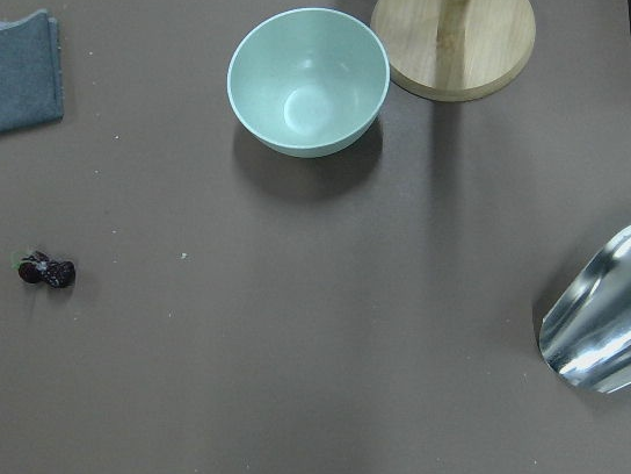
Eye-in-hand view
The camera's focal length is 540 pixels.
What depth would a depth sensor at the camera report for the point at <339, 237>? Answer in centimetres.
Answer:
45.9 cm.
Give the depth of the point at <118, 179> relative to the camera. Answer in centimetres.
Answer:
49.6 cm.
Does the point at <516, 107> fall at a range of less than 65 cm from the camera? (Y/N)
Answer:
Y.
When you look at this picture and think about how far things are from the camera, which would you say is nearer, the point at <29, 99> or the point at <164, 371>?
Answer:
The point at <164, 371>.
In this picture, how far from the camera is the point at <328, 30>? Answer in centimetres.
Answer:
47.3 cm.
